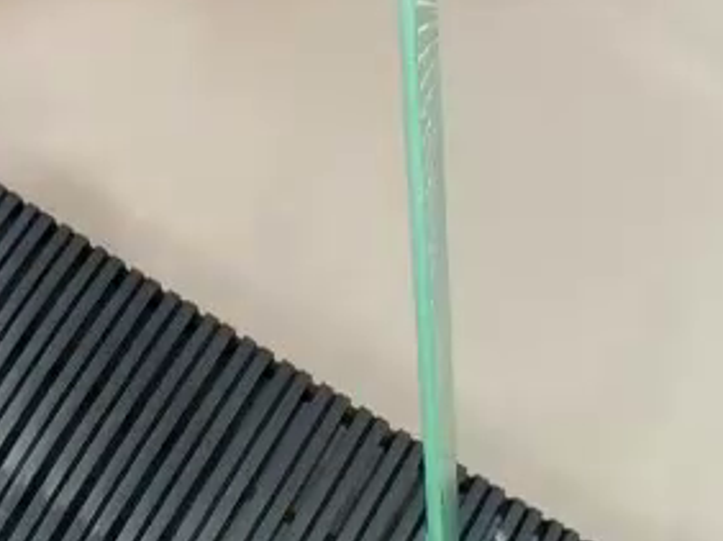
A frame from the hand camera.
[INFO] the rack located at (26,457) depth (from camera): 29.7 cm
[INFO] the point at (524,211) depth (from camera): 37.3 cm
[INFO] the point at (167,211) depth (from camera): 35.3 cm
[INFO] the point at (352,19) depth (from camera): 39.4 cm
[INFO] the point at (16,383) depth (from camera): 30.3 cm
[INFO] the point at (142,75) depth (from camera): 37.2 cm
